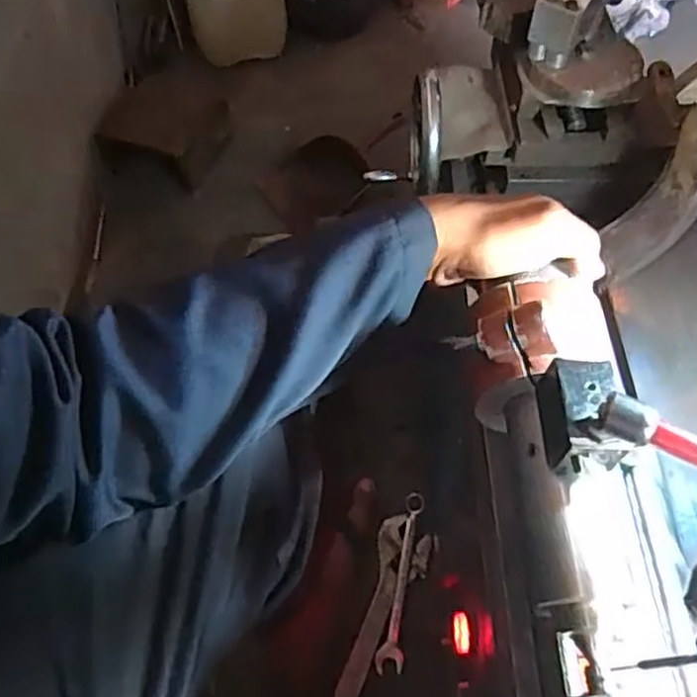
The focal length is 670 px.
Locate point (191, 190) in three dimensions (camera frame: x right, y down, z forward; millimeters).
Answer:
(-354, -363, 1481)

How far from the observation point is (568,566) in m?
0.336

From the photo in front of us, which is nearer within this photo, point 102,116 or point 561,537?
point 561,537

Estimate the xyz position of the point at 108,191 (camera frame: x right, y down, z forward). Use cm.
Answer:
(-53.7, -35.8, 147.2)

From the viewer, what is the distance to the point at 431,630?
2.897 ft

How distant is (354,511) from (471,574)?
0.546 feet

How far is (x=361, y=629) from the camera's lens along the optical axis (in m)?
0.898

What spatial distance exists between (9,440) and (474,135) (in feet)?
1.721

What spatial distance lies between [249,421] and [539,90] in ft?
1.408

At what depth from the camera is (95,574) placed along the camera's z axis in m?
0.427

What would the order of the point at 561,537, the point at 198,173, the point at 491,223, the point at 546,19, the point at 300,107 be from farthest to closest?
the point at 300,107
the point at 198,173
the point at 546,19
the point at 491,223
the point at 561,537

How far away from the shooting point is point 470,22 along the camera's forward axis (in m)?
1.841

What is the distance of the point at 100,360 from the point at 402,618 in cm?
65.5

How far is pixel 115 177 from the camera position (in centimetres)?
145.6

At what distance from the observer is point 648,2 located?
62.26 inches

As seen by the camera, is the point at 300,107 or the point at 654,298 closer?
the point at 654,298

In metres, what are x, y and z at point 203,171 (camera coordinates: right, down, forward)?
(-0.327, -0.405, 1.473)

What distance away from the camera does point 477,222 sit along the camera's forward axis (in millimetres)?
375

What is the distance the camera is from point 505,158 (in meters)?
0.651

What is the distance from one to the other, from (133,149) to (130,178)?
0.072 meters

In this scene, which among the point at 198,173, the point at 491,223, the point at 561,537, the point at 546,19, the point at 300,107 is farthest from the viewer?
the point at 300,107

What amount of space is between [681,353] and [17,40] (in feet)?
5.052
